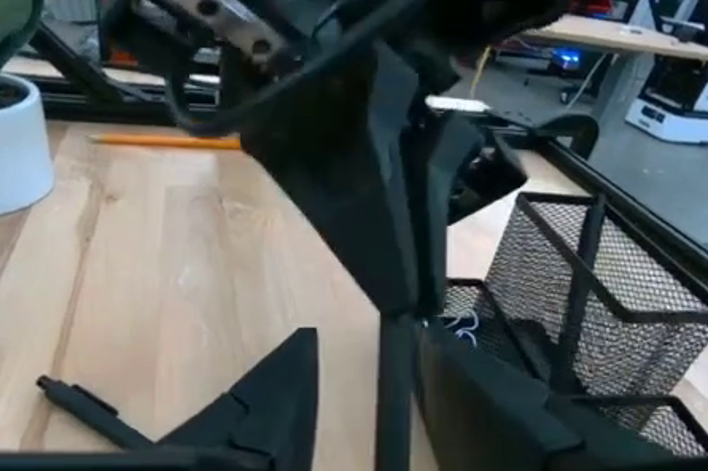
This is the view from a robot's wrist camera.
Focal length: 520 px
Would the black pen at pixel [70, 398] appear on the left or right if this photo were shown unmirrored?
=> left
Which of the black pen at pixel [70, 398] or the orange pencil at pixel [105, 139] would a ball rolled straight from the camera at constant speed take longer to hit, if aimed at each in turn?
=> the orange pencil
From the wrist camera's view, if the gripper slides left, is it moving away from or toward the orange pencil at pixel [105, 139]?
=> toward
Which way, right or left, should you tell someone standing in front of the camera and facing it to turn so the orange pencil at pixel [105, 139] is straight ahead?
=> right
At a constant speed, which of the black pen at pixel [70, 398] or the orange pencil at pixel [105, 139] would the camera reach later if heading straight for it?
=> the orange pencil
